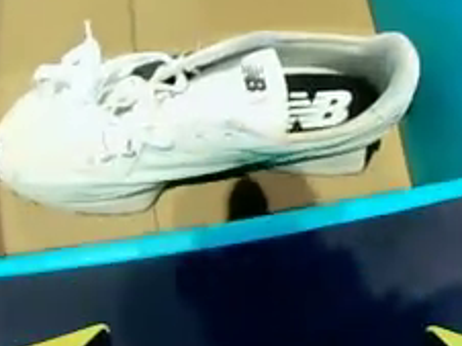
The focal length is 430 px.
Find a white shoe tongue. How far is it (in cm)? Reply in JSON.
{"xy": [244, 93], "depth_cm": 23.7}
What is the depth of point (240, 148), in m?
0.23
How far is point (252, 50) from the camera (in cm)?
25.0
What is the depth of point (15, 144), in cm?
24.6
